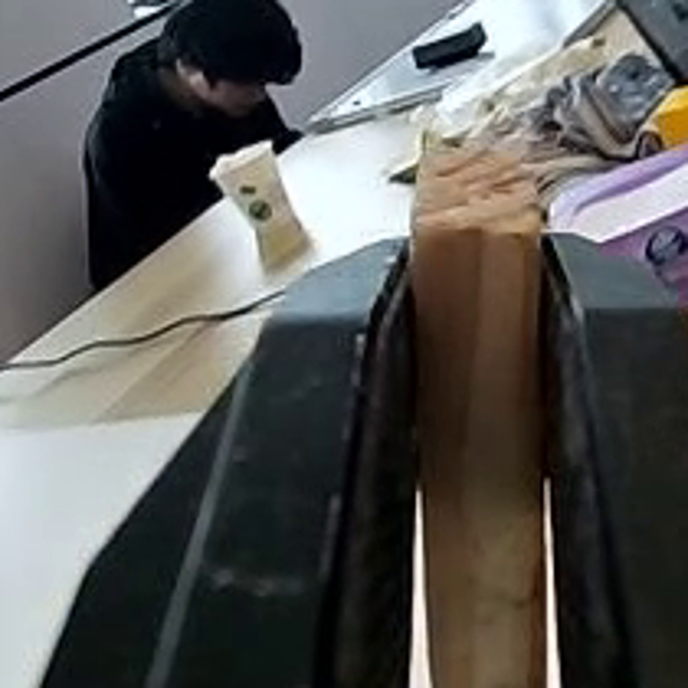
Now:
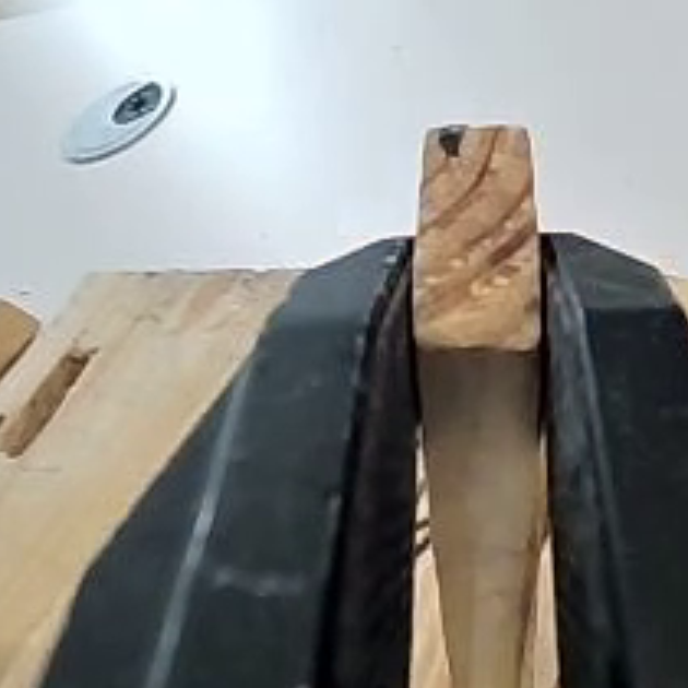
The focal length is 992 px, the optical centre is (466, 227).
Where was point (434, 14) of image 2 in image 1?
hidden
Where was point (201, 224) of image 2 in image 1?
out of view
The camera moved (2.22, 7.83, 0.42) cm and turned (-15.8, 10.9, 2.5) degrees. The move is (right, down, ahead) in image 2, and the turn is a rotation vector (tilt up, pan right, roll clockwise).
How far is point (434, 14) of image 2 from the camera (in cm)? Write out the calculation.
Same point in image 1: hidden, so can't triangulate
Depth ≈ 44.0 cm
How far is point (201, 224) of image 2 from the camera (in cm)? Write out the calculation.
Same point in image 1: out of view, so can't triangulate
Depth ≈ 39.2 cm
